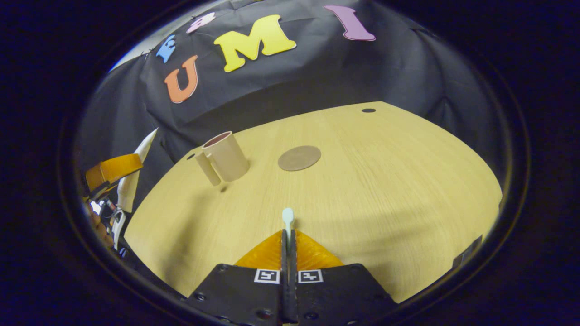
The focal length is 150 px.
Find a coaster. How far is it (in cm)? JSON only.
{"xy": [302, 155], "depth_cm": 28.5}
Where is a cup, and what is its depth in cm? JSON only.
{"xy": [222, 161], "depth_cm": 25.3}
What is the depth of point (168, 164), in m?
0.831
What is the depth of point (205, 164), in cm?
22.5
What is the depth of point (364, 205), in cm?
15.2
